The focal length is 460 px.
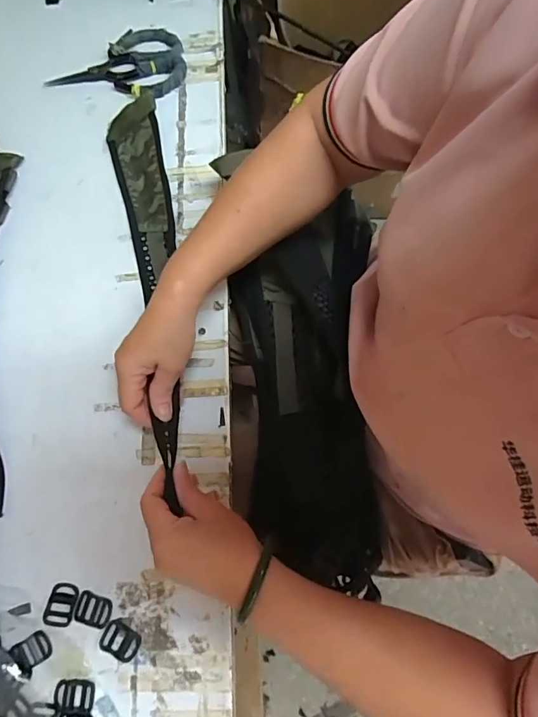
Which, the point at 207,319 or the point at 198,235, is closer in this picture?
the point at 198,235

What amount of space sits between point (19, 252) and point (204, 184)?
9.18 inches

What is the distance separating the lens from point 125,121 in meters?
0.549

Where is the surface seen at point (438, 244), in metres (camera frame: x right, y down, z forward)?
(0.103, -0.070, 0.279)

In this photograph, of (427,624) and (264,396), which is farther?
(264,396)

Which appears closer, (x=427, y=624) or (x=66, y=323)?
(x=427, y=624)

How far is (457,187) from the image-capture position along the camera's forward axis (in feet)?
0.846

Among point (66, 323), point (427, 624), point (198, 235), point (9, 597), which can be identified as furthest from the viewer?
point (66, 323)

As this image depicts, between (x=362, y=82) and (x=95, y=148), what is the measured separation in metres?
0.384

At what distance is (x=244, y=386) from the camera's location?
3.340ft

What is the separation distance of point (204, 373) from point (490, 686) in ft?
1.132

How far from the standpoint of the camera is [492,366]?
25.1 centimetres

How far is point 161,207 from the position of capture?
1.732 ft

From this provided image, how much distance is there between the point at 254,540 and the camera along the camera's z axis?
363 millimetres

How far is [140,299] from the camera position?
0.519 m

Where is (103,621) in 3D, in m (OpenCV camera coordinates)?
(-0.158, 0.248, 0.440)

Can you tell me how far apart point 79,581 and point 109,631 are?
5.4 cm

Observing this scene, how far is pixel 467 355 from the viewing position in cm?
26.7

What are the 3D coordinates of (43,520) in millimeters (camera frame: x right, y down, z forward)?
(-228, 163, 464)

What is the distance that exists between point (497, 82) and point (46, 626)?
0.551m

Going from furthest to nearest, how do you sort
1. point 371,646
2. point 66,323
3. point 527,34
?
point 66,323 > point 371,646 > point 527,34

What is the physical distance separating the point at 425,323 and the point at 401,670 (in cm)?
22.7

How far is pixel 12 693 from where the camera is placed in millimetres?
419
